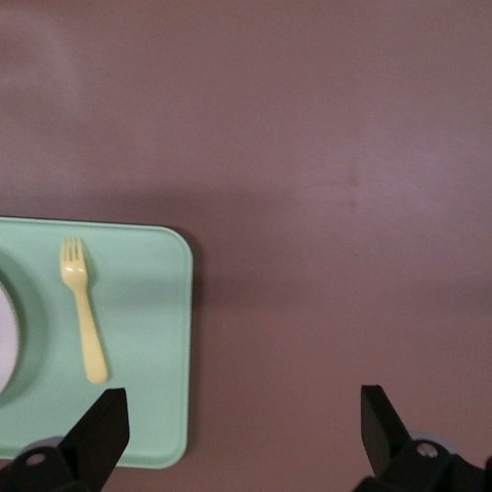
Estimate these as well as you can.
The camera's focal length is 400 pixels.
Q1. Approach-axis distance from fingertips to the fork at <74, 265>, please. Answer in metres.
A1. 0.248

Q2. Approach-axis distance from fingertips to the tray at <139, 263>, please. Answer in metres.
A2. 0.252

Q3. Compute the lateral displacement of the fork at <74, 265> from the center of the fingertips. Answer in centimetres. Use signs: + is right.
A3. -19.0

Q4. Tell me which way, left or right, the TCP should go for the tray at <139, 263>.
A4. left

